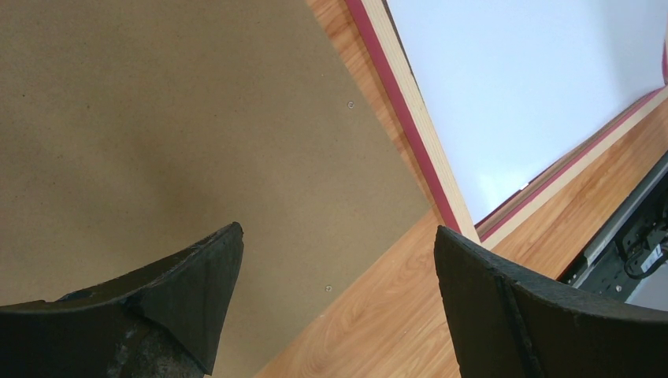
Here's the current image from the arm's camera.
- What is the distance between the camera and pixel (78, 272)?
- 8.1 inches
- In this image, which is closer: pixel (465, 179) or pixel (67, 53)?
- pixel (67, 53)
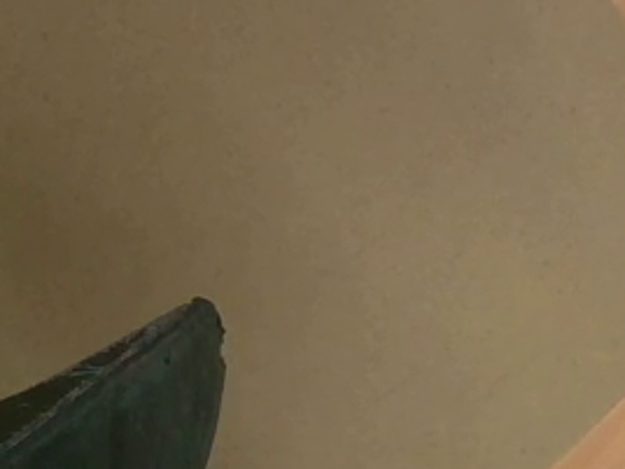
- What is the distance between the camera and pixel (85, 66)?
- 9.3 inches
